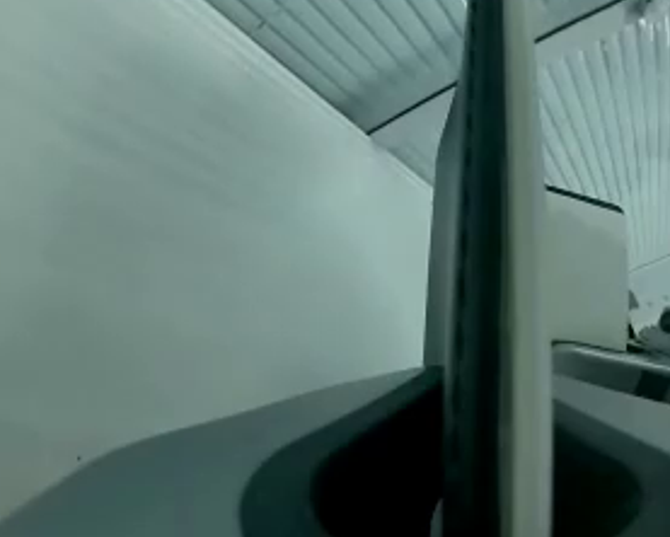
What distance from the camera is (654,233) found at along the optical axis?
2.615 feet

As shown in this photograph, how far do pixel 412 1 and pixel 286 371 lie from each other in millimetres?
318

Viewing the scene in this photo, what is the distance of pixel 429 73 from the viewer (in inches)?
13.51

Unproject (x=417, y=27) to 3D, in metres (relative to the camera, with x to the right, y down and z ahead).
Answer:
(0.066, -0.228, 0.295)

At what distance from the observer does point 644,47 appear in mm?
273

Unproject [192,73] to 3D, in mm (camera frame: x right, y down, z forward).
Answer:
(-115, -139, 259)

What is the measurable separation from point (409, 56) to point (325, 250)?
0.212 metres

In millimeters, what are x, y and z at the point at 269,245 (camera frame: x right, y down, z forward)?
(-47, -16, 274)

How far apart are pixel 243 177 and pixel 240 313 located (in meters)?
0.098

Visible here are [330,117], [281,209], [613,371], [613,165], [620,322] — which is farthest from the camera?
[613,165]

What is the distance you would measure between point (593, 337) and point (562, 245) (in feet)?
0.217

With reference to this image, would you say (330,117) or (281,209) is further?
(330,117)

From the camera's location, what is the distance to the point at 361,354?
30.8 centimetres

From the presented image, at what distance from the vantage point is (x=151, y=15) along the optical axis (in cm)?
24.1

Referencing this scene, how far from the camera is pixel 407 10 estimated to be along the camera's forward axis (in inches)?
10.96

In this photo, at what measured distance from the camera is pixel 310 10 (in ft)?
0.926

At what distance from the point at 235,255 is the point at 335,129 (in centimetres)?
20.0

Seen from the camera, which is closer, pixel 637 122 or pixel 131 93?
pixel 131 93

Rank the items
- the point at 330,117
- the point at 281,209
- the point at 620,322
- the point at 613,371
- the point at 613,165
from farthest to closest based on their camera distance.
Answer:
1. the point at 613,165
2. the point at 330,117
3. the point at 281,209
4. the point at 620,322
5. the point at 613,371

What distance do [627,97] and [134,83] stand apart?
55.6cm

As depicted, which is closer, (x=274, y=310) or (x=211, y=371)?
(x=211, y=371)

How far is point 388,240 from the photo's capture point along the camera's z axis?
0.397 meters

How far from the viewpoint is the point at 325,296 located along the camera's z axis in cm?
30.0
